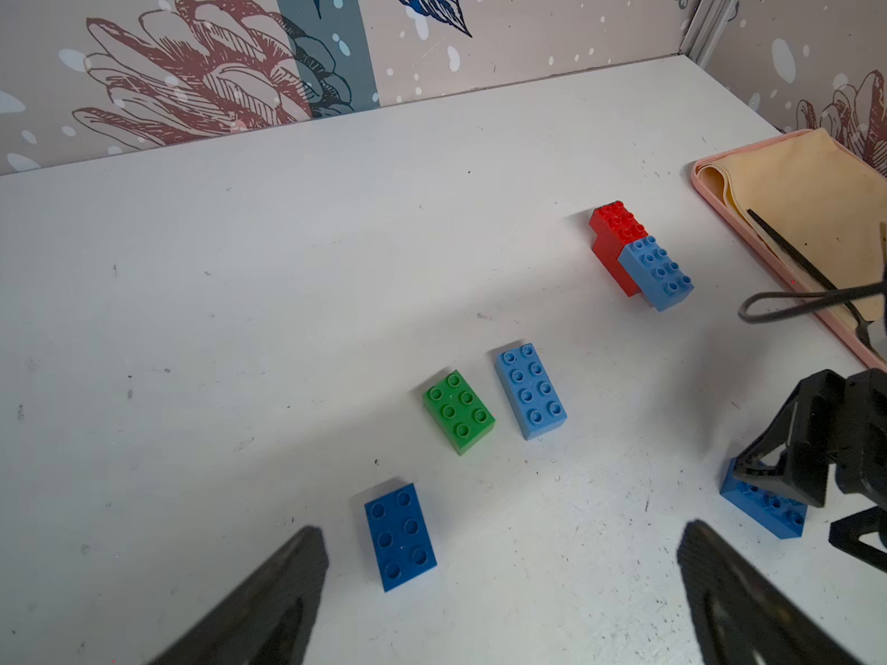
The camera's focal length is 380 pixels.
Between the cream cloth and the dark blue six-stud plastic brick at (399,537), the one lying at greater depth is the cream cloth.
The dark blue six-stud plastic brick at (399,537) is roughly 3 cm across.
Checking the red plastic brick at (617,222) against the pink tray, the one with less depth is the red plastic brick.
